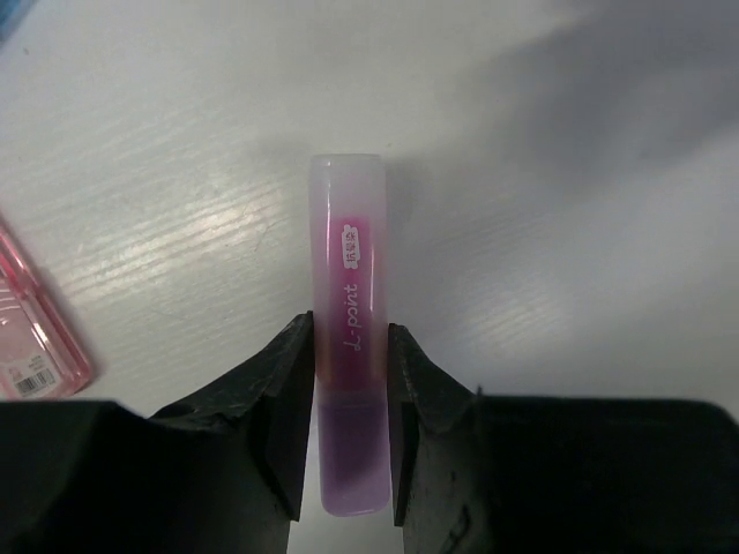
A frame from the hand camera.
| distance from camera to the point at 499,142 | 17.9 cm |
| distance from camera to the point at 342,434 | 13.8 cm |
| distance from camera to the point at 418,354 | 11.0 cm |
